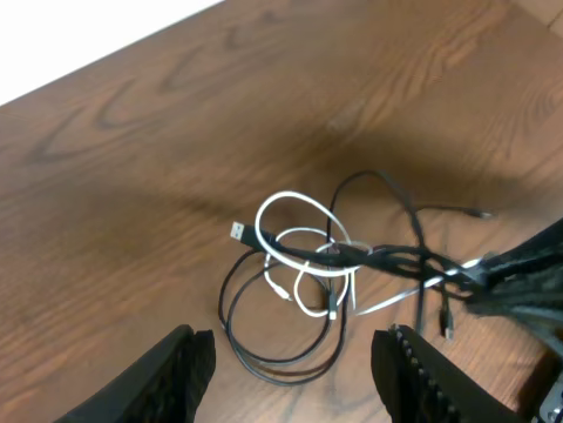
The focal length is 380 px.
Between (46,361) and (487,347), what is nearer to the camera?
(46,361)

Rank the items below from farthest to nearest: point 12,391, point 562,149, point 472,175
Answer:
point 562,149 → point 472,175 → point 12,391

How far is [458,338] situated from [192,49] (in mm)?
567

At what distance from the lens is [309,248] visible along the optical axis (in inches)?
19.31

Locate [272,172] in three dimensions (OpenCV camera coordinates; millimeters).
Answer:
(-12, -54, 531)

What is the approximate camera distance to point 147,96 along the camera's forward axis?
1.838 ft

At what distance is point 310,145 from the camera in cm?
55.7

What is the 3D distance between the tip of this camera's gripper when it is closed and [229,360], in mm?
360

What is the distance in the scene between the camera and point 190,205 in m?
0.50

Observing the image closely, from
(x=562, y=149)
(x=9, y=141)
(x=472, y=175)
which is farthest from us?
(x=562, y=149)

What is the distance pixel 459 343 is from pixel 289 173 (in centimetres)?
30.9

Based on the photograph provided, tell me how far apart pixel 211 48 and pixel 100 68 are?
0.17 m

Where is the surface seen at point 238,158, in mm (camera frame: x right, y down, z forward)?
(-59, -74, 535)

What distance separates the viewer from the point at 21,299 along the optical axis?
1.406ft

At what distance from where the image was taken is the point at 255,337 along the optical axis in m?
0.44

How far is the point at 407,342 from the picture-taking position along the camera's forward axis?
0.273 ft

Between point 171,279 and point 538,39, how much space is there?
80.4 centimetres

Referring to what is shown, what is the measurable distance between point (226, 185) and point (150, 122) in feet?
0.48

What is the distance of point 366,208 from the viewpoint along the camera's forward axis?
1.719ft

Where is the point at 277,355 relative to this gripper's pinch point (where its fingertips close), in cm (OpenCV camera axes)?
(-0.7, 12.9, 33.7)

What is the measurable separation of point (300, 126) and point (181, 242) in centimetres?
24.4

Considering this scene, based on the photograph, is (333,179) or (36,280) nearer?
(36,280)

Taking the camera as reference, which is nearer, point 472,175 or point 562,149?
point 472,175

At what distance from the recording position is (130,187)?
0.50 metres

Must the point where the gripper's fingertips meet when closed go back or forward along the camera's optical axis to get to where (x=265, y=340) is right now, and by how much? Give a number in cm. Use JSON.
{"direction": "forward", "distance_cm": 34.3}

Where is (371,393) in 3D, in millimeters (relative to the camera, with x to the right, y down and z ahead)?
(102, 205, 427)

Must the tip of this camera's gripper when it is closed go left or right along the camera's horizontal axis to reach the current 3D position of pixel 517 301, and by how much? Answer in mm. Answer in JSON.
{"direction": "right", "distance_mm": 113}
